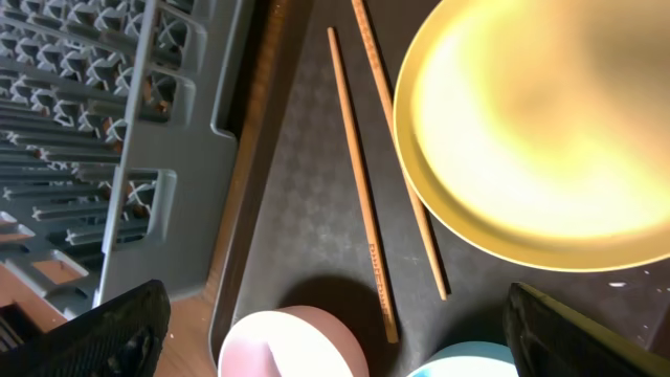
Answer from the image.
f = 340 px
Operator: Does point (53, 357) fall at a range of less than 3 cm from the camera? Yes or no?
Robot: no
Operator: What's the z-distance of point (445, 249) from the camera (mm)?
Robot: I'd estimate 234 mm.
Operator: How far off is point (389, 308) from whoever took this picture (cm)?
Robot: It's roughly 24.7 cm from the lens.
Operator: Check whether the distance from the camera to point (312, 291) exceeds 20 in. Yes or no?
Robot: no
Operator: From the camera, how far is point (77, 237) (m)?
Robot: About 0.357 m from the camera.
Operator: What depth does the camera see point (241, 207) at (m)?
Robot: Around 0.309 m.
